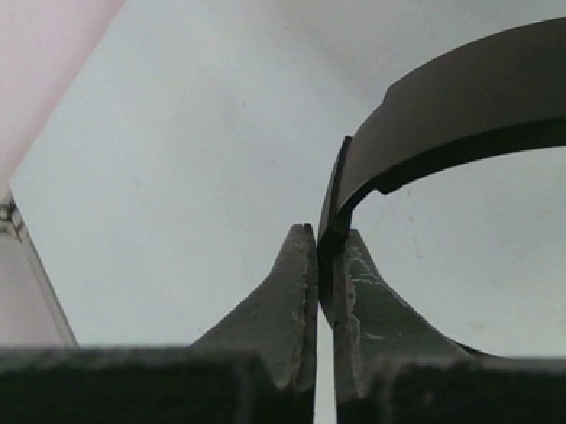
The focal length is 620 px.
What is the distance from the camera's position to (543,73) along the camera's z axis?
0.097m

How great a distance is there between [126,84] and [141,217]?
14.3 centimetres

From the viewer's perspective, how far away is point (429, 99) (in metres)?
0.108

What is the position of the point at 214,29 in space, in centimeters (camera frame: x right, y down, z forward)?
(-6.3, -17.2, 58.1)

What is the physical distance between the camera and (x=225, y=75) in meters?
0.569

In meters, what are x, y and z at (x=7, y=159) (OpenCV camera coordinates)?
(-0.322, -0.063, 0.761)

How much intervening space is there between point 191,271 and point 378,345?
1.651 ft

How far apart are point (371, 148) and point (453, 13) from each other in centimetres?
36.1

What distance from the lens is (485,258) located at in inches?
15.98

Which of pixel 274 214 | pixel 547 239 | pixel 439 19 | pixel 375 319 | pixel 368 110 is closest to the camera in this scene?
pixel 375 319

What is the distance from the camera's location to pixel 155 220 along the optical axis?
60.9cm

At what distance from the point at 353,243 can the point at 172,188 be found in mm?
483

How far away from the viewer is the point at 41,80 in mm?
700

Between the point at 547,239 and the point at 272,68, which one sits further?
the point at 272,68

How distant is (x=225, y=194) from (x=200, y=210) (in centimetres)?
3.2

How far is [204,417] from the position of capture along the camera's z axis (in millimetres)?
34

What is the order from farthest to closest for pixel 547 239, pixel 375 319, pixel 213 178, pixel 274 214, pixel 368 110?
pixel 213 178
pixel 274 214
pixel 368 110
pixel 547 239
pixel 375 319

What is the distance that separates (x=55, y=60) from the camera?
690 mm

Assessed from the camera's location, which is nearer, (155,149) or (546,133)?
(546,133)

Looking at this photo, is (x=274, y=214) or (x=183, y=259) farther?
(x=183, y=259)

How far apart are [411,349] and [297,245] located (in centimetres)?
5.2

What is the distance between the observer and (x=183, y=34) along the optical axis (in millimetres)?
609

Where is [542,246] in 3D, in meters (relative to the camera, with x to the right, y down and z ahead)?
(0.164, 0.022, 0.384)
